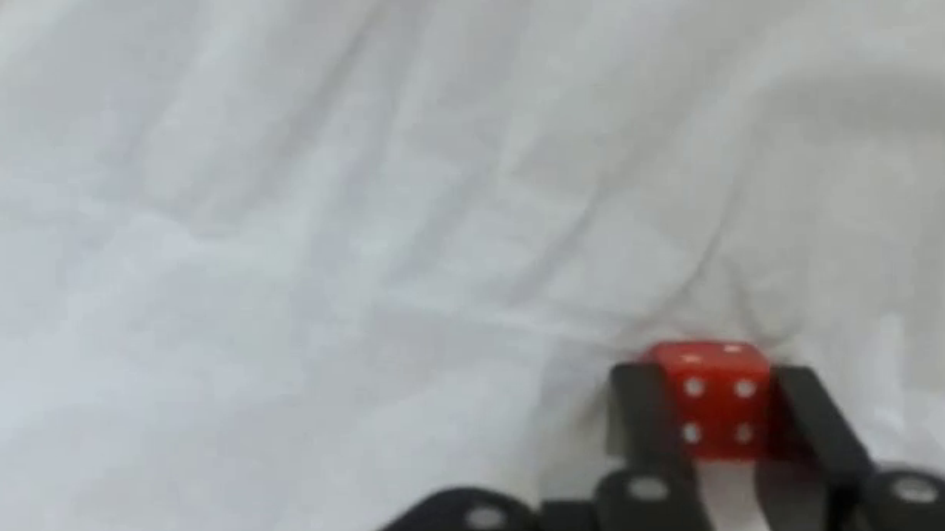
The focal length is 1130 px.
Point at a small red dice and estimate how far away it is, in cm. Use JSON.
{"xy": [721, 371], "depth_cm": 16.2}
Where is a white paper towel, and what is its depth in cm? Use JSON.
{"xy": [494, 71], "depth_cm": 16.3}
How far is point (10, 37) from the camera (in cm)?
16.2
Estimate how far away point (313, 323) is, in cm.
17.0
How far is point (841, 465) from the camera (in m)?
0.137
